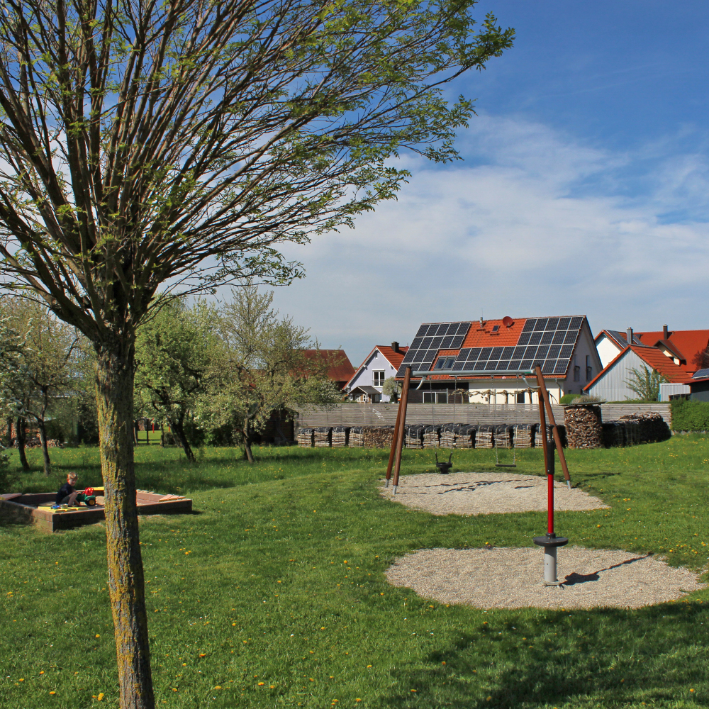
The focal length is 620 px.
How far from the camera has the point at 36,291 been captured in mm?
3510

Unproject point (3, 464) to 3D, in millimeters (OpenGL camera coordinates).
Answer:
(-8400, -2641, -14969)

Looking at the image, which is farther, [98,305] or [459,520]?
[459,520]

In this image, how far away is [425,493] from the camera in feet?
48.4

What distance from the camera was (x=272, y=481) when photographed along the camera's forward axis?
56.2 feet

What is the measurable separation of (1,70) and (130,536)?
2571mm

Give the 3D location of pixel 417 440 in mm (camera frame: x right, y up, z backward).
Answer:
(2884, -3960, -28719)

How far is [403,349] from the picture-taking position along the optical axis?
213 ft

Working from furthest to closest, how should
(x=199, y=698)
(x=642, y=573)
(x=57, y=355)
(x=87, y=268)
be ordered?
(x=57, y=355) > (x=642, y=573) > (x=199, y=698) > (x=87, y=268)

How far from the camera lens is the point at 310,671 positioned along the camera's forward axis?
5.29 m

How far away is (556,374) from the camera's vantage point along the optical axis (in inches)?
1647

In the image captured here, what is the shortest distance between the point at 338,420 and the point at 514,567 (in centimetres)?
2719

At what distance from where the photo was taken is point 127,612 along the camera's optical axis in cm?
332

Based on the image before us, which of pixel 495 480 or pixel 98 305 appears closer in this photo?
pixel 98 305

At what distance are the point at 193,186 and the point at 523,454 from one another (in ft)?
71.6

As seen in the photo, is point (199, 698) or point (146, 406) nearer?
point (199, 698)

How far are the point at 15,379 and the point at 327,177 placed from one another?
1687cm

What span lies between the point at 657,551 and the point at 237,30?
867cm

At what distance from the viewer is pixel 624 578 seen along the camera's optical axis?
7727mm

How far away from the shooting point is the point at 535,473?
17.7 meters

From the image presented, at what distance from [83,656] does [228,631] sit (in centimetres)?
133

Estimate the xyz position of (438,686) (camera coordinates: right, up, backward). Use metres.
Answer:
(0.65, -2.58, -4.86)

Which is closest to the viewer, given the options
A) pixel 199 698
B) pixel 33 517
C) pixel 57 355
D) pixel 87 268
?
pixel 87 268
